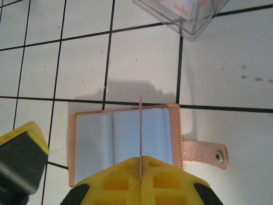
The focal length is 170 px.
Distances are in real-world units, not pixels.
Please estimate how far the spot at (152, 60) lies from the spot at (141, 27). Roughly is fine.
approx. 5 centimeters

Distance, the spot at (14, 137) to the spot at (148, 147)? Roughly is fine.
approx. 13 centimeters

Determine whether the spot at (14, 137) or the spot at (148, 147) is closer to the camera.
the spot at (14, 137)

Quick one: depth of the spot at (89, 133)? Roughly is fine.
approx. 24 centimeters

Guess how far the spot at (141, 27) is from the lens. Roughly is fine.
approx. 22 centimeters

